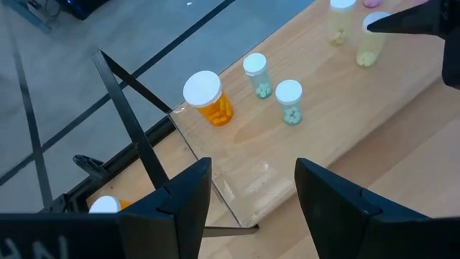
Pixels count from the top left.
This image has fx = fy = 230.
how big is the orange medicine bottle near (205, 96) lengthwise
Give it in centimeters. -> That's around 7.5 centimeters.
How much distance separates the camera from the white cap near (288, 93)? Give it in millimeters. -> Looks like 232 millimeters.
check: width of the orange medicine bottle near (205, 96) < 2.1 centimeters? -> no
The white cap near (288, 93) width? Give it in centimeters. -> About 2.5 centimeters across.
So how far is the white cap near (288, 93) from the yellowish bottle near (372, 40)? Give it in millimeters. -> They're about 113 millimeters apart.
